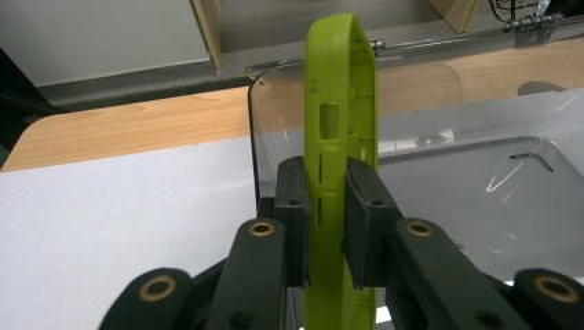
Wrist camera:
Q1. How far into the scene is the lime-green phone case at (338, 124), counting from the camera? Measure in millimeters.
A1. 90 mm

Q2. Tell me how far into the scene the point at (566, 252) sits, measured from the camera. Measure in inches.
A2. 7.3 in

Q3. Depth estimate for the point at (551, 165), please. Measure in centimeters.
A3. 22.5 cm

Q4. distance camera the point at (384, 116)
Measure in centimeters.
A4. 26.8 cm

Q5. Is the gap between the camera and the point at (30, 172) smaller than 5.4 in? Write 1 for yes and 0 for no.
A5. 0

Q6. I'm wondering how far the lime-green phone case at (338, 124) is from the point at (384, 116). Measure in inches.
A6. 7.6 in

